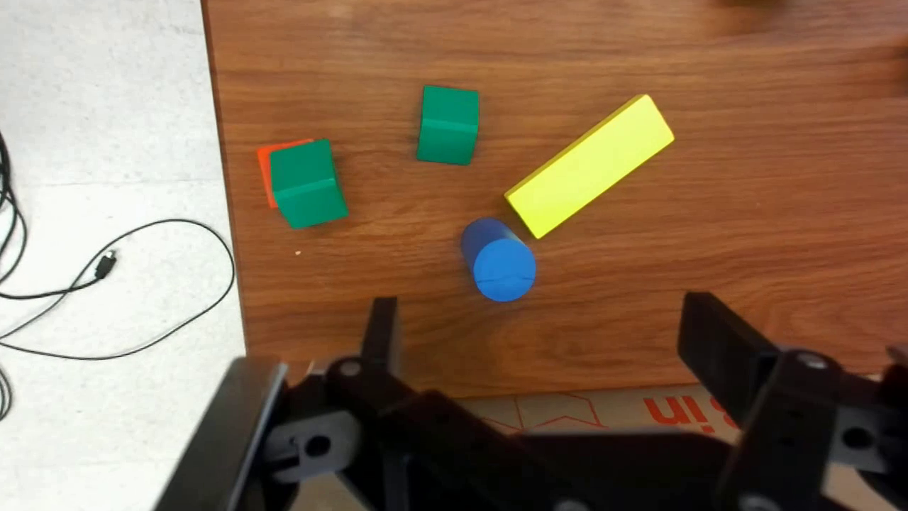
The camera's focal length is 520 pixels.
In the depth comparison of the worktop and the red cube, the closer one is the red cube.
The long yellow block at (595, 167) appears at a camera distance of eleven inches.
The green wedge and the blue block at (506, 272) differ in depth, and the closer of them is the blue block.
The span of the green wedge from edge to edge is one inch.
